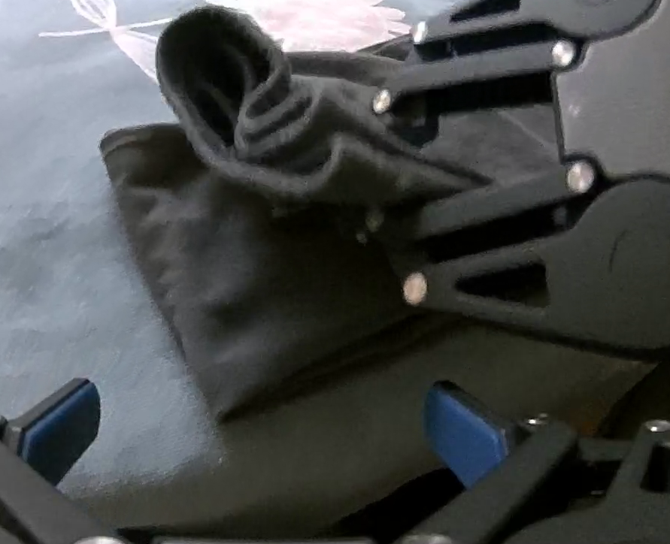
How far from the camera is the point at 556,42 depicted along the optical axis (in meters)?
0.14

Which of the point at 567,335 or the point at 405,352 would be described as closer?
the point at 567,335

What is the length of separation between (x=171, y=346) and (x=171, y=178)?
73mm

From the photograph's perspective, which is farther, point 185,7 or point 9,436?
point 185,7

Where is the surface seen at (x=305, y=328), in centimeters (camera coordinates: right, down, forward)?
(-1.1, 2.1, 20.4)

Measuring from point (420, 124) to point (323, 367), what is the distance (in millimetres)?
98

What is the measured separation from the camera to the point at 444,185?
0.16 metres

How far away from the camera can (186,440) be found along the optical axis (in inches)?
7.40

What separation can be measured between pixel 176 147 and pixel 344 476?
15.4cm

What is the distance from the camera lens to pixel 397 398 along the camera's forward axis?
8.65 inches

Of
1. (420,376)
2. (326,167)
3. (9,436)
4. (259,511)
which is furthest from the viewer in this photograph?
(420,376)

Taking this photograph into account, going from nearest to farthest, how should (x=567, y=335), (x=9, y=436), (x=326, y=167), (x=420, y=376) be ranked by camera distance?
(x=9, y=436), (x=567, y=335), (x=326, y=167), (x=420, y=376)

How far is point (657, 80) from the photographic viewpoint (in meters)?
0.12

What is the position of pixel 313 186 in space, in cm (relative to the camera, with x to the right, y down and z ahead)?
(-0.6, -2.4, 15.4)

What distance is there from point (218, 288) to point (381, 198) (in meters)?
0.08

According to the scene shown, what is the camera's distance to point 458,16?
16.6 centimetres

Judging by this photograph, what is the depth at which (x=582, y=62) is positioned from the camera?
139 millimetres

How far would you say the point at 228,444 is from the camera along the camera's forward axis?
19.1cm

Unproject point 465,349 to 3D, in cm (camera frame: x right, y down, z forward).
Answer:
(5.8, 3.4, 24.0)

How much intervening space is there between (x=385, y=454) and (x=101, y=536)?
16.1 centimetres

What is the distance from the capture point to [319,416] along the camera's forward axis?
0.676 ft

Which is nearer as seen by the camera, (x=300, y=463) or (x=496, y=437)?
(x=496, y=437)

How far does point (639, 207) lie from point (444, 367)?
128mm
